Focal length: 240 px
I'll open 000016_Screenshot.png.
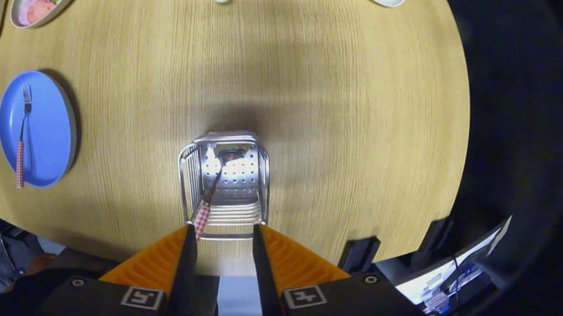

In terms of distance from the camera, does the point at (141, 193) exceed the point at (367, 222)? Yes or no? no
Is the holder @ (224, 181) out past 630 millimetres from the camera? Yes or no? no
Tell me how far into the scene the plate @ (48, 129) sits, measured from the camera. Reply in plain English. In this image, the depth of the plate @ (48, 129) is roughly 235 millimetres.
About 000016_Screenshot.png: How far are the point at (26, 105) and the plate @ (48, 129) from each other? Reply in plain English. distance from the point at (26, 105) to the plate @ (48, 129) is roughly 76 millimetres
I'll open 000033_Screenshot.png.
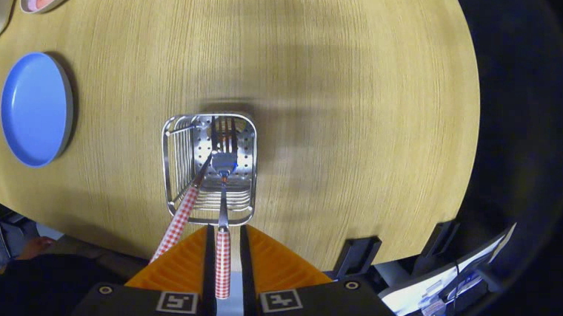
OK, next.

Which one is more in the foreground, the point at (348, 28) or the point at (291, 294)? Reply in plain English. Comparing the point at (348, 28) with the point at (291, 294), the nearer to the camera is the point at (291, 294).
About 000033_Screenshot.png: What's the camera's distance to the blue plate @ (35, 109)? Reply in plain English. Seen from the camera, the blue plate @ (35, 109) lies at a depth of 228 millimetres.
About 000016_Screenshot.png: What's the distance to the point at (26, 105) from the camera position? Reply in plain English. The distance between the lens and the point at (26, 105) is 215 millimetres.
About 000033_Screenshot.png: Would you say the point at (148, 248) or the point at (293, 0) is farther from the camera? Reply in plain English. Between the point at (148, 248) and the point at (293, 0), the more distant from the lens is the point at (148, 248).
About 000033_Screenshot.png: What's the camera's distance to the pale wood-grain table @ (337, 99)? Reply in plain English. The pale wood-grain table @ (337, 99) sits 274 millimetres from the camera.
